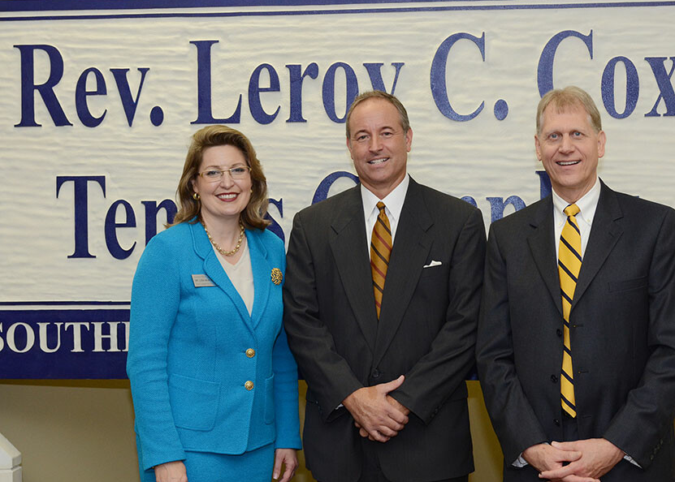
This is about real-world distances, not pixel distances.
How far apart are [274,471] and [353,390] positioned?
1.39 feet

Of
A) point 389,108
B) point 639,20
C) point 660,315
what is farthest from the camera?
point 639,20

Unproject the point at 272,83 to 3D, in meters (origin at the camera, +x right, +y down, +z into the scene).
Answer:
(-0.26, -0.62, 3.03)

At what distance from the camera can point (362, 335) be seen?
7.32 feet

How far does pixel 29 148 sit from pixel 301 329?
5.06 feet

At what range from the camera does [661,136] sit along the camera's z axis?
2905 mm

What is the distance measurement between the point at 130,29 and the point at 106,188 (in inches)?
25.3

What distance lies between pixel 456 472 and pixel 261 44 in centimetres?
179

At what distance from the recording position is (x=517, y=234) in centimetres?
215

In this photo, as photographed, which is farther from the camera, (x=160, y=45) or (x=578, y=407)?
(x=160, y=45)

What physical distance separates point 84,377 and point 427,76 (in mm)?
1822

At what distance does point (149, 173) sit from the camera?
3069 millimetres

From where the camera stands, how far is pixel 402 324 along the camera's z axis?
7.28 feet

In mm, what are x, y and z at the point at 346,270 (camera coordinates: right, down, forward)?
(27, 88, 2269)

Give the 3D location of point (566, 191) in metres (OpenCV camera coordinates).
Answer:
(0.64, -0.14, 2.12)

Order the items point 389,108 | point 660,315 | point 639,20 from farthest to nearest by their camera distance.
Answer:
point 639,20 → point 389,108 → point 660,315

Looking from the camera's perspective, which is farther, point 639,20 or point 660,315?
point 639,20

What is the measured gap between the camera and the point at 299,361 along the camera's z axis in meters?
2.29

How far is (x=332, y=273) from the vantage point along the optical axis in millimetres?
2307

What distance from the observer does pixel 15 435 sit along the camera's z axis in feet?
12.0

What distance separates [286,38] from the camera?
3014mm

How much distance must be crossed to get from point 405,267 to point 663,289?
0.70 meters
